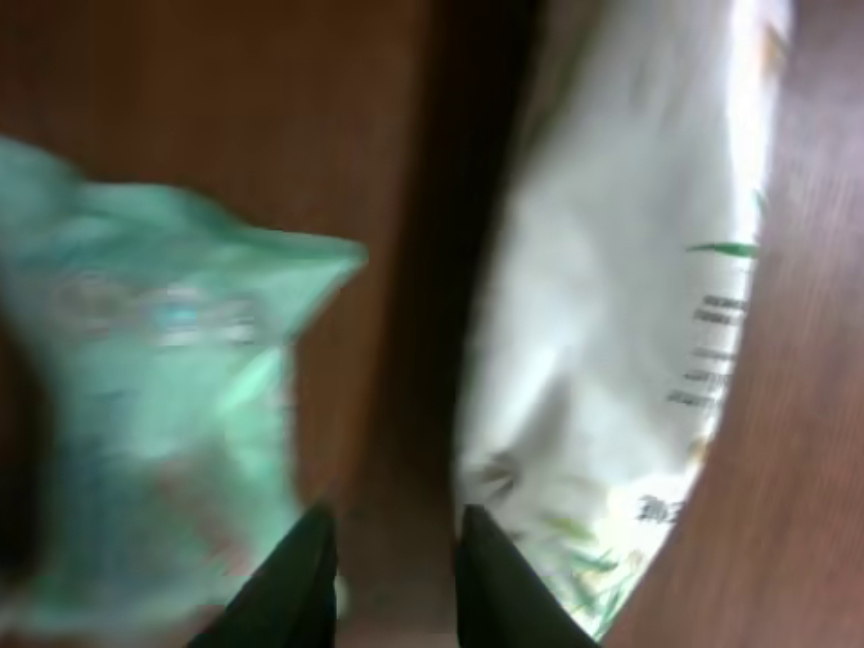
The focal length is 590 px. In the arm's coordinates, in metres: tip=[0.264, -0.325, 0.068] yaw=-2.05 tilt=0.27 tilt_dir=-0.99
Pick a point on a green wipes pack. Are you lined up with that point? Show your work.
Green wipes pack: at (159, 297)
Spot straight below the gripper: (358, 395)
Error right in the image ~ -0.047 m
Error up in the image ~ 0.032 m
Image right, in the arm's axes = (cos(yaw), sin(yaw)) = (cos(-2.05), sin(-2.05)) = (-0.461, -0.887)
Image up, in the arm's axes = (-sin(yaw), cos(yaw)) = (0.887, -0.461)
Move = error right * image right + error up * image up = -0.047 * (-0.461, -0.887) + 0.032 * (0.887, -0.461) = (0.050, 0.027) m
New position = tip + move = (0.264, -0.325) + (0.050, 0.027) = (0.314, -0.298) m
Length of the move = sqrt(0.050**2 + 0.027**2) = 0.057 m
Lined up (within 0.02 m)? 0.057 >= 0.02, so no
